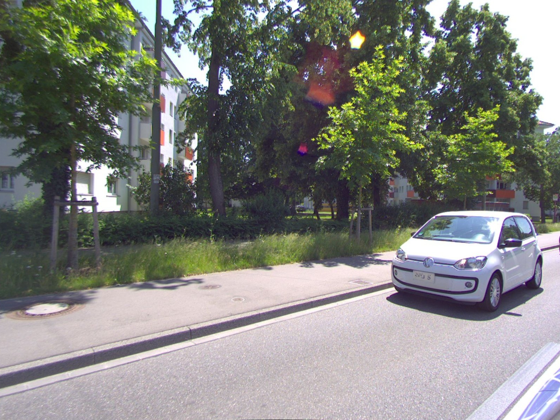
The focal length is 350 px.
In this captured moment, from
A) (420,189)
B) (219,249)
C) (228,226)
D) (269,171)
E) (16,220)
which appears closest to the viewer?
(219,249)

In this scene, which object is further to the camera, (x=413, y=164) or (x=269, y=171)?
(x=269, y=171)

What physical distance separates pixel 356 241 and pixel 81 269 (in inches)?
287

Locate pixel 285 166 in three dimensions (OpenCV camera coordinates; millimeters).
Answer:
(311, -2389, 19738)

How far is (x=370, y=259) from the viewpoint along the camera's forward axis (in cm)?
901

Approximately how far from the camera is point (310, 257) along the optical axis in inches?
348

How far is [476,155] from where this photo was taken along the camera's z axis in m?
16.2

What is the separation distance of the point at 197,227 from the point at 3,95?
6791 millimetres

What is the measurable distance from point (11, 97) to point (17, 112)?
0.23m

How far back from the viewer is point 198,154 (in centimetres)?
1242

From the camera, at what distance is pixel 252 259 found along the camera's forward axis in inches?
309

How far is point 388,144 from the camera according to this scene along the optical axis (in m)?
10.7

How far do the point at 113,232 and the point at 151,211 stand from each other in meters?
1.47

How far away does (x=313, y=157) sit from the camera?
67.3ft

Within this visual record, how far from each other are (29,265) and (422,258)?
6.49 metres

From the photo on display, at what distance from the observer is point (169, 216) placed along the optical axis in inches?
460

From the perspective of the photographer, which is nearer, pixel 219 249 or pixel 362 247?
pixel 219 249

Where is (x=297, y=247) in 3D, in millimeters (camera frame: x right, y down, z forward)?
(465, 938, 9082)

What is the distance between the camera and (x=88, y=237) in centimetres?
957

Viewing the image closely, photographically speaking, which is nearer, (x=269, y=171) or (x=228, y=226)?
(x=228, y=226)

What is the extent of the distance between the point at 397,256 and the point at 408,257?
312 mm

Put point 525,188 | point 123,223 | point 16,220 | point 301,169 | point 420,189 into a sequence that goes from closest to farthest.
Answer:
point 16,220
point 123,223
point 301,169
point 420,189
point 525,188

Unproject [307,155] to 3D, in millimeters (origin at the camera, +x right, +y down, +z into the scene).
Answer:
(1672, -3175, 20858)
